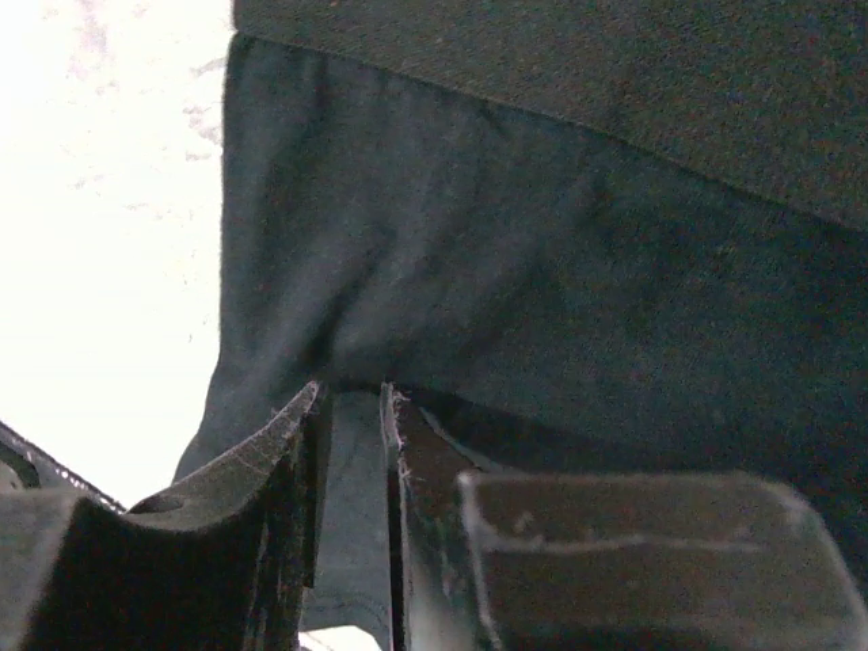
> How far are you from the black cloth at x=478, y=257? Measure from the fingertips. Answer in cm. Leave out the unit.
5.0
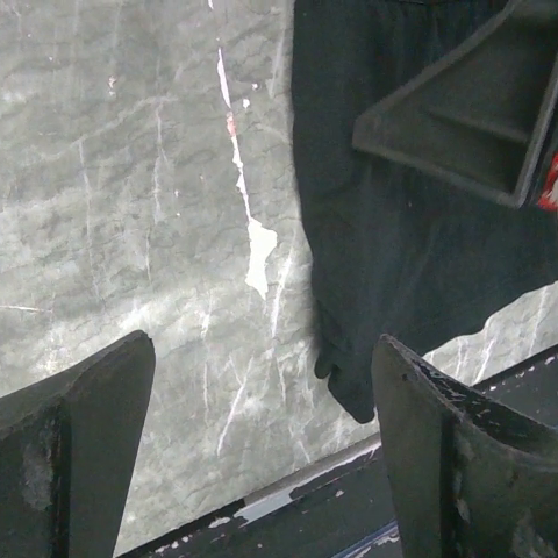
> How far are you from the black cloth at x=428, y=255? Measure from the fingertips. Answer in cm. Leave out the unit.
16.6
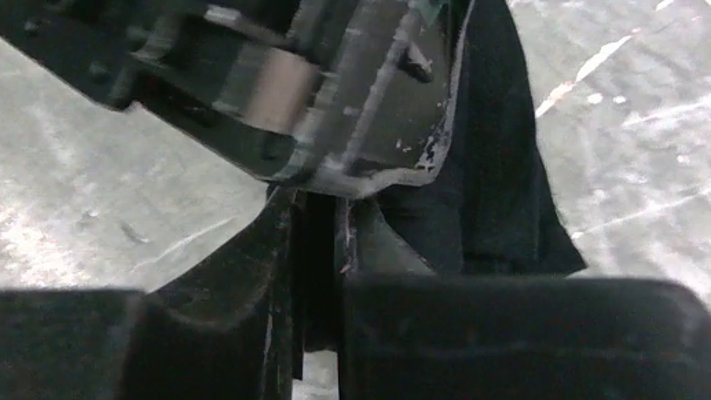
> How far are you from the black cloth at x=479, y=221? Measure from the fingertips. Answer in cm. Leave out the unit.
5.0
